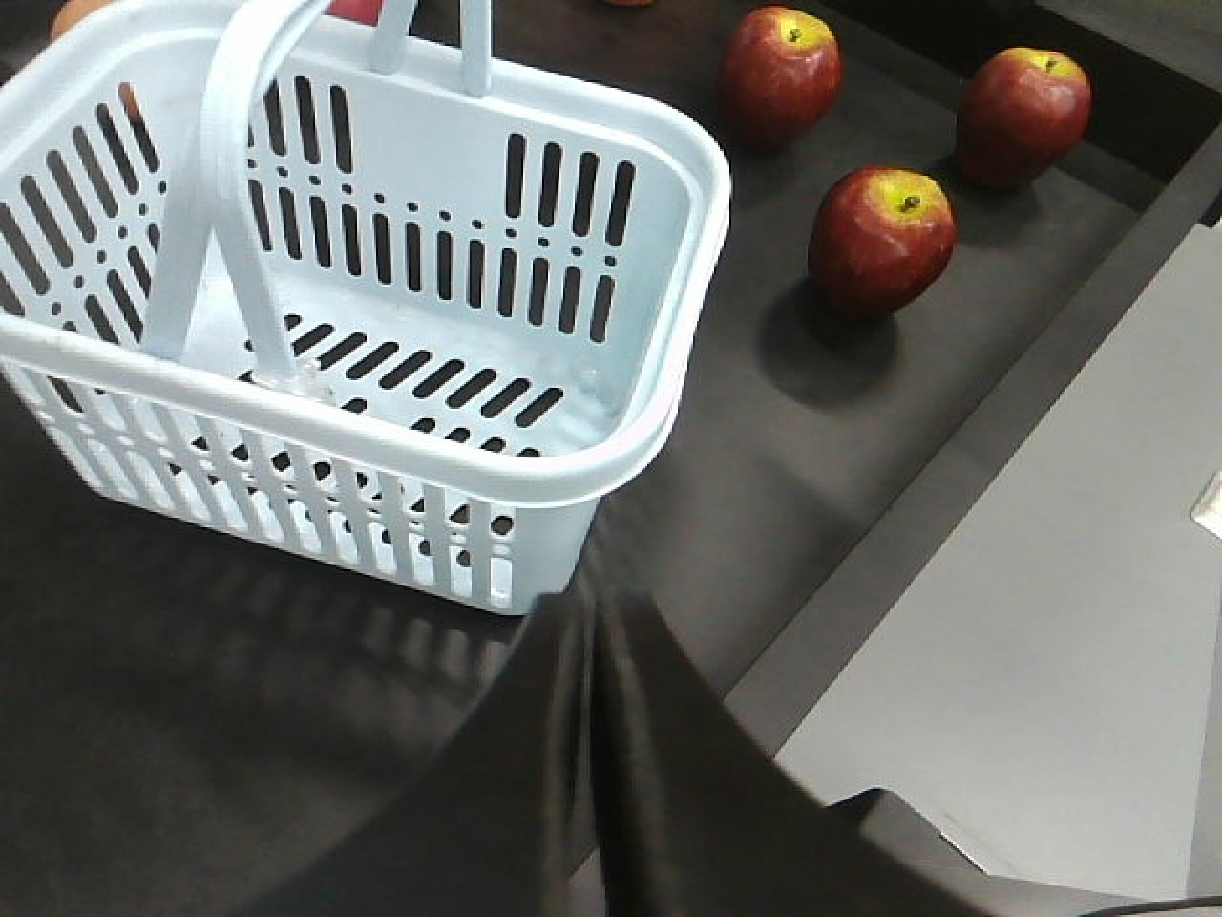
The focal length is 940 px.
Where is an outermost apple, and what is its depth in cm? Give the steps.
Pixel: (1026, 113)
Endpoints: (1017, 186), (1030, 47)
Apparent size = √((1030 - 1017)² + (186 - 47)²) = 140 px
Physical size ≈ 8.4 cm
Distance = focal length · physical size / apparent size = 940 · 8.4 / 140 = 56.4 cm
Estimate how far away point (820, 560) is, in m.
0.45
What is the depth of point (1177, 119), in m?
0.63
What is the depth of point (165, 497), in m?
0.40
